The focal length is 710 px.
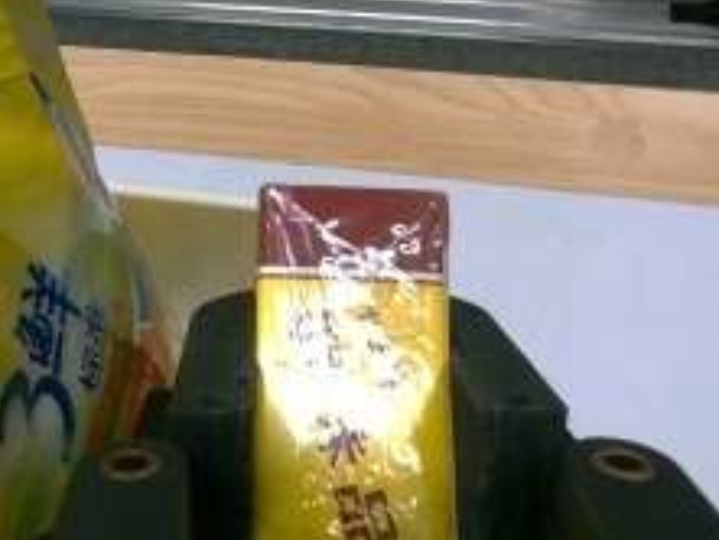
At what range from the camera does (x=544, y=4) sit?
3.770ft

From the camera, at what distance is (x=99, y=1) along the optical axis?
1136mm

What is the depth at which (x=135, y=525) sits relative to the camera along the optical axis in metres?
0.059

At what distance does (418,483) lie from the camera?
0.084 metres

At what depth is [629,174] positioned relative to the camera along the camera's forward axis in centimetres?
34.0

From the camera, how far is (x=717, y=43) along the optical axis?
1.130 meters

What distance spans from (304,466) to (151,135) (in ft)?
0.936

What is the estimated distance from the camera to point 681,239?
0.304 metres

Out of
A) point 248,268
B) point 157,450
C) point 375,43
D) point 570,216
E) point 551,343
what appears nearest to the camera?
point 157,450

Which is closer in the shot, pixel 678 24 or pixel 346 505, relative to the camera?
pixel 346 505

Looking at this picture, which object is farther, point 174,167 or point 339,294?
point 174,167

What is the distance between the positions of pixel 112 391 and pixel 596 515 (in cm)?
7.0

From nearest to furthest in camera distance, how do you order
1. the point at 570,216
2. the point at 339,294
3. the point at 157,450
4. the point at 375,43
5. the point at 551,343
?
the point at 157,450, the point at 339,294, the point at 551,343, the point at 570,216, the point at 375,43

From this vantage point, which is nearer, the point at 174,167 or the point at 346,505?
the point at 346,505

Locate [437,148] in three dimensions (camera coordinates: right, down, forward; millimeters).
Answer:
(35, -57, 341)

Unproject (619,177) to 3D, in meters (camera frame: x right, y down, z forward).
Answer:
(0.116, -0.041, 0.338)

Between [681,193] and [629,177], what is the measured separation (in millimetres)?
23

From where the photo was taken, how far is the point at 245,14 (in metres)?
1.141

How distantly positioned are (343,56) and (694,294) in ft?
2.966

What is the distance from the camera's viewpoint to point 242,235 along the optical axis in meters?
0.208

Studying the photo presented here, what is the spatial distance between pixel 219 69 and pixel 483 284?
0.173 metres

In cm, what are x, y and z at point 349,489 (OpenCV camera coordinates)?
(-0.1, 2.6, 8.3)

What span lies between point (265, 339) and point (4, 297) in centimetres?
3.6
